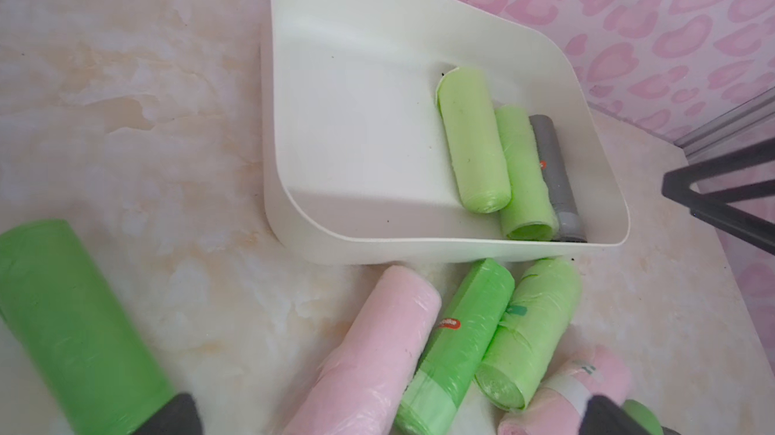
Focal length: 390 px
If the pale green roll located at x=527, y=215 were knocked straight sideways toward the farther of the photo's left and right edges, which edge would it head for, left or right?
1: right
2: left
2
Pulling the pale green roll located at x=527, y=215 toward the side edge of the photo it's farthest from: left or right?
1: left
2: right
1
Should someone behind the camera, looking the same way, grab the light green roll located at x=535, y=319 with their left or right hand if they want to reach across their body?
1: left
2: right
1
